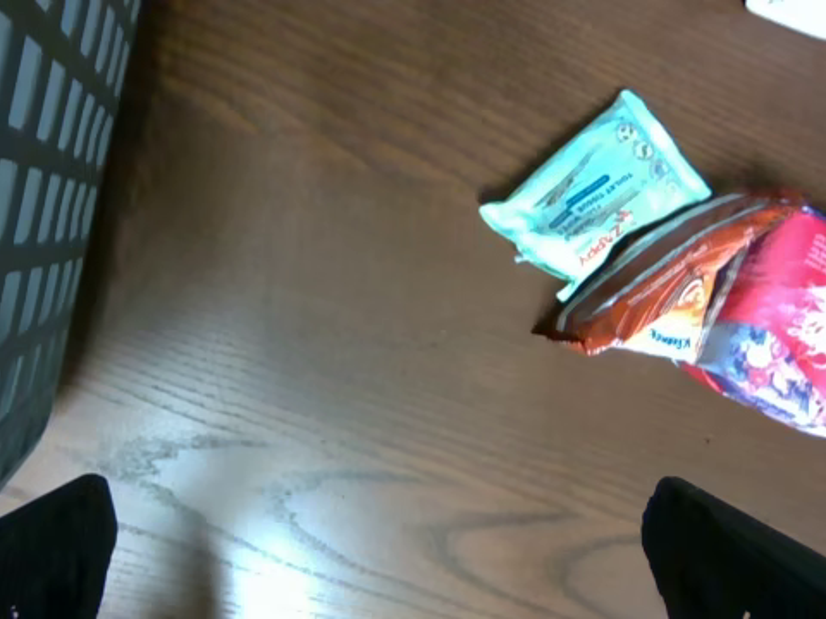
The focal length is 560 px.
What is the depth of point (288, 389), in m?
0.35
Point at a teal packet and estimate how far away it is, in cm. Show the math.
Location: (618, 179)
Opposite edges: (522, 261), (671, 139)
Span in the image = sqrt((671 - 522)**2 + (261 - 139)**2) = 193 px
Real span ~ 12.6 cm
Depth = focal length * real span / span in the image = 560 * 12.6 / 193 = 36.6 cm
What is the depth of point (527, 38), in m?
0.35
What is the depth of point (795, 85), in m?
0.38
